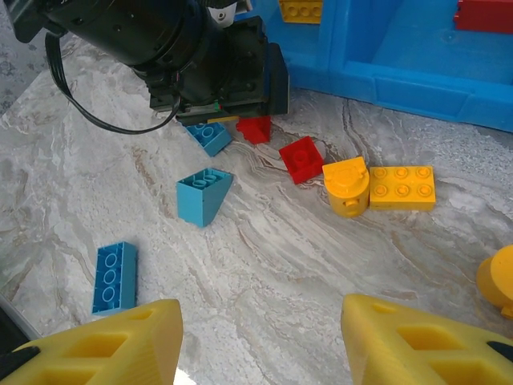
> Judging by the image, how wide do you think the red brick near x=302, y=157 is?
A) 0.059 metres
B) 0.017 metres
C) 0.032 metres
C) 0.032 metres
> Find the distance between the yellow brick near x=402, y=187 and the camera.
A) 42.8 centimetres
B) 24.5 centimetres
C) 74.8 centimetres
B) 24.5 centimetres
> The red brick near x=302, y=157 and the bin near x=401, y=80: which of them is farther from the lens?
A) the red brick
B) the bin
A) the red brick
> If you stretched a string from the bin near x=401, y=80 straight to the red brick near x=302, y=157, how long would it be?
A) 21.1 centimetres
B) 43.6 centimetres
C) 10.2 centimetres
C) 10.2 centimetres
